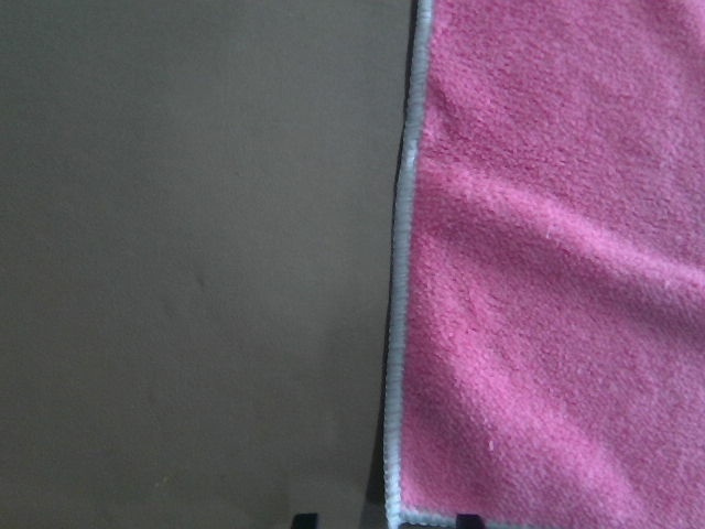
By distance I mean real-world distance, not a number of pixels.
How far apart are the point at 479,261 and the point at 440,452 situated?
0.220ft

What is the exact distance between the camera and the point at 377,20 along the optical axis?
0.19 metres

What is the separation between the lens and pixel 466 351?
17.7 cm

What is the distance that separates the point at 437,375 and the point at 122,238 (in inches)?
4.48

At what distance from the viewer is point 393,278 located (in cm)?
17.8

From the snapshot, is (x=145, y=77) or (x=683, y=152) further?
(x=683, y=152)

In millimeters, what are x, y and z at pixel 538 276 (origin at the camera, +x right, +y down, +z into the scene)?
(66, 3, 182)

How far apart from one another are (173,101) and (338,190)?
2.48 inches

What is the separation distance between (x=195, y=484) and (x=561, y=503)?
0.12m

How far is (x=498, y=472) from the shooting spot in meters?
0.17

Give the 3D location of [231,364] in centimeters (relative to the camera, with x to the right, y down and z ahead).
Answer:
(-4.0, 3.2, 17.0)

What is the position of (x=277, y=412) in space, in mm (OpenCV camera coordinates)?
(-25, 48, 171)

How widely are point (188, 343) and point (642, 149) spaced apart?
0.587ft

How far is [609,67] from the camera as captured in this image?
19.3 centimetres

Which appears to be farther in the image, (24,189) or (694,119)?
(694,119)

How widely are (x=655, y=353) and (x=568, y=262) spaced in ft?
0.16

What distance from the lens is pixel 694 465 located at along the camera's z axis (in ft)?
0.61

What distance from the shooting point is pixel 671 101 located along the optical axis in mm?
196

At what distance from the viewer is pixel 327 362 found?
17.4cm

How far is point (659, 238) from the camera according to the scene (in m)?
0.19

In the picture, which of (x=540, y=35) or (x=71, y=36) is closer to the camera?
(x=71, y=36)
